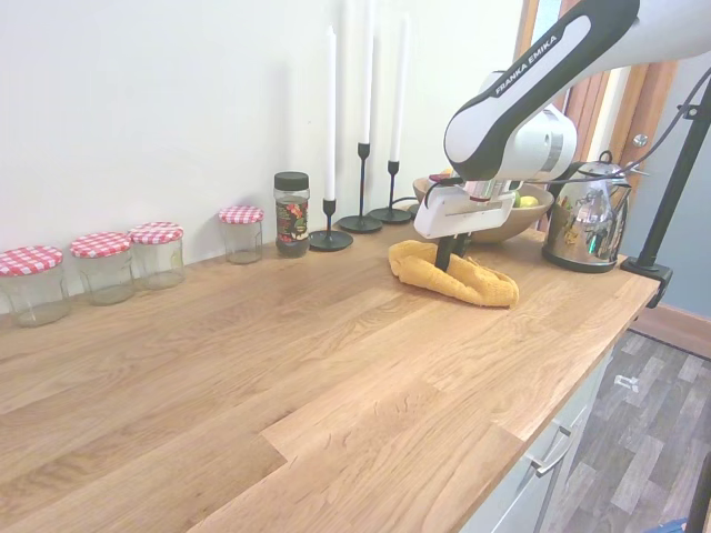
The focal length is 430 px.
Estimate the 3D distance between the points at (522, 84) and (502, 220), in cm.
34.2
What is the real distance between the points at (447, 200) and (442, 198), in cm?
1.1
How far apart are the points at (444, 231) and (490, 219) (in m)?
0.109
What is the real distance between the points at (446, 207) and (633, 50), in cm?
31.1
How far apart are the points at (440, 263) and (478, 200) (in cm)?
14.0
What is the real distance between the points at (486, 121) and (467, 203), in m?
0.203
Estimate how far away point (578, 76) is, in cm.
43.2
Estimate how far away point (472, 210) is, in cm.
71.7
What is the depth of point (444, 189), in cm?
66.7
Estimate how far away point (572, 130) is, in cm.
55.8
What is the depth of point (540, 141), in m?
0.537
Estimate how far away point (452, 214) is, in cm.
68.9
